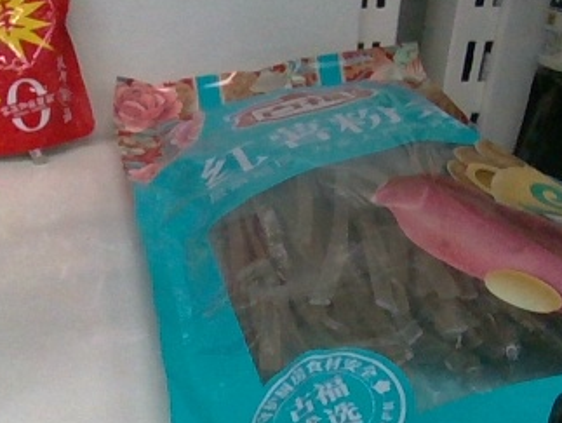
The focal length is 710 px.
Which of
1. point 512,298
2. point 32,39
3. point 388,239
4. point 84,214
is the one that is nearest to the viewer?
point 512,298

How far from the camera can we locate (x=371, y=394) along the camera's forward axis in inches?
7.42

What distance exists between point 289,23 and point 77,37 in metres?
0.136

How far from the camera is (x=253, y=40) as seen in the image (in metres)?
0.466

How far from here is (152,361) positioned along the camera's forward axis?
0.245 meters

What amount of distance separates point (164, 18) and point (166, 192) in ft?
0.500

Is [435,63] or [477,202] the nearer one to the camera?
[477,202]

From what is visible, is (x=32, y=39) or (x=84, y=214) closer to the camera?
(x=84, y=214)

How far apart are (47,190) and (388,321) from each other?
0.238 metres

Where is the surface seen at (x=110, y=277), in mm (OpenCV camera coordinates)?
(-74, 29, 298)

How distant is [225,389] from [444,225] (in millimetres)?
96

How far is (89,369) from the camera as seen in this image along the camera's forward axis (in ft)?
0.786

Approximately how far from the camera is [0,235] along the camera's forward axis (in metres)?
0.332

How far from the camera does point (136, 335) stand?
0.850 feet

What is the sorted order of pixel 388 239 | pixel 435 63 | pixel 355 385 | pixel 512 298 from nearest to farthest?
pixel 355 385 → pixel 512 298 → pixel 388 239 → pixel 435 63

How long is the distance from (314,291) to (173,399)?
0.201 feet

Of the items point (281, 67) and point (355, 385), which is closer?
point (355, 385)

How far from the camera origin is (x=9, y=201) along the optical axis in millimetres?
366

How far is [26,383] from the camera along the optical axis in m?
0.232

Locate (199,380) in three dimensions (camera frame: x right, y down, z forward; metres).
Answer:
(-0.024, 0.051, 0.207)

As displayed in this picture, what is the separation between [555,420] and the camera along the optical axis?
0.331ft

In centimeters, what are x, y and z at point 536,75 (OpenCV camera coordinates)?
(16.5, -8.6, 49.0)

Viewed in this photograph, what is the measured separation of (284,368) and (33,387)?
0.091 meters
